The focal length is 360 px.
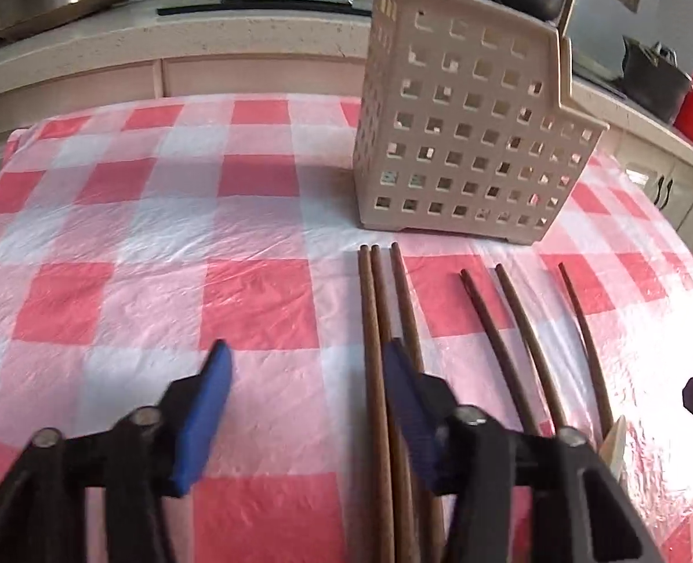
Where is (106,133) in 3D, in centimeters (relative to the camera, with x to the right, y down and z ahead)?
(-22.9, -14.2, 26.8)

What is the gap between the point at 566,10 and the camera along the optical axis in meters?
0.168

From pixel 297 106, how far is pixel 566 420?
0.356m

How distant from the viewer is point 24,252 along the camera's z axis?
0.164 meters

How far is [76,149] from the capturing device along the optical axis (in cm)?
24.6

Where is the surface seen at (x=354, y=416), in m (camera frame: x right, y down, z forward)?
(0.004, 0.058, 0.146)

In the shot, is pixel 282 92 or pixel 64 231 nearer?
pixel 64 231

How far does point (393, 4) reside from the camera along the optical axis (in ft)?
0.419

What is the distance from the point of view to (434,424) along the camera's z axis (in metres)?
0.080

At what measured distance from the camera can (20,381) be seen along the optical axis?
0.116 m

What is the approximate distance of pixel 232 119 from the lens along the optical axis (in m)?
0.306

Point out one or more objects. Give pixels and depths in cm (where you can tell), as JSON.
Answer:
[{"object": "brown wooden chopsticks", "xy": [376, 342]}, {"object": "red-and-white checked plastic tablecloth", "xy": [135, 238], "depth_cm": 19.0}]

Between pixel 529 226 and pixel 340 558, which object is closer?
pixel 340 558

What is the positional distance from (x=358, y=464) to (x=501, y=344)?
0.322 feet

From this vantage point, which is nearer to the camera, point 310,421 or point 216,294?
point 310,421

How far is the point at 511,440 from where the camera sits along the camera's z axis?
70 millimetres

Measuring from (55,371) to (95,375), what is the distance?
0.079ft

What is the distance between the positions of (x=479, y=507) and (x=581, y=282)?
0.238 metres
